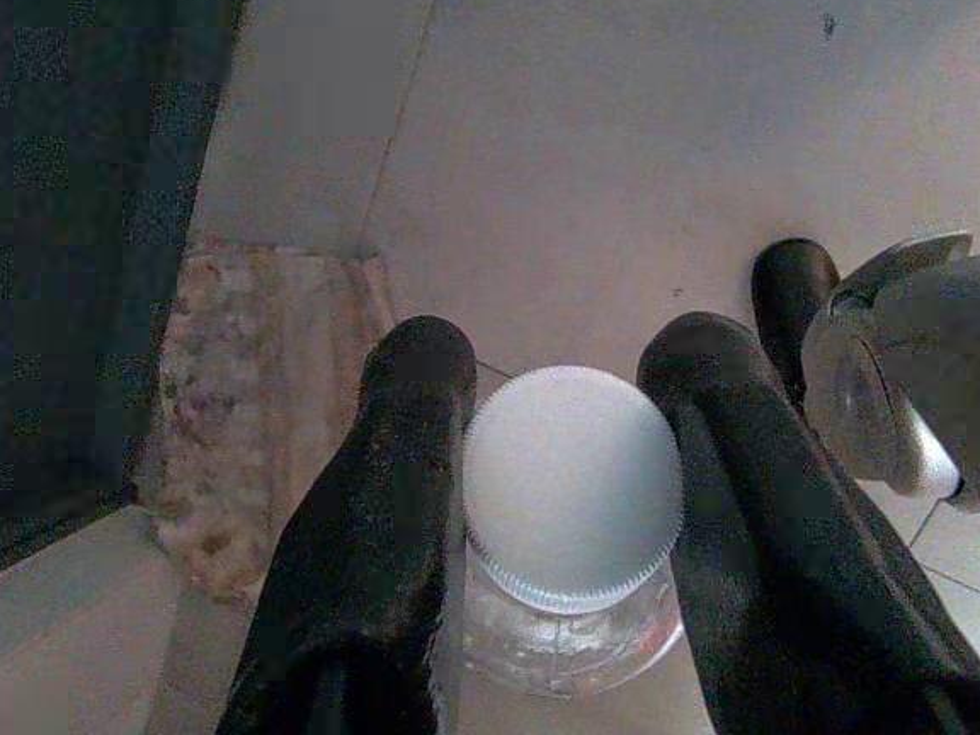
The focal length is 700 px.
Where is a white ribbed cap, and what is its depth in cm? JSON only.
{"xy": [570, 487], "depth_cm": 7.8}
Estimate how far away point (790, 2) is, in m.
0.549
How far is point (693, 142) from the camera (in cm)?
58.0
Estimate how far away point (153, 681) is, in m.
0.677
